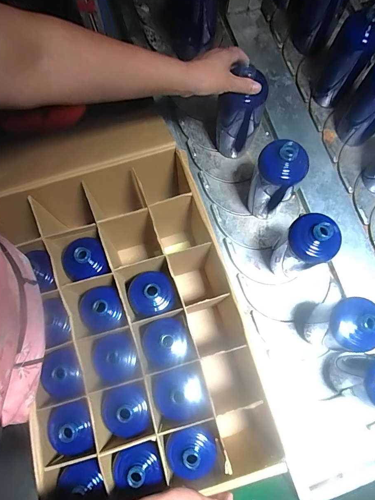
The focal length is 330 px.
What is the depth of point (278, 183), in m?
0.541
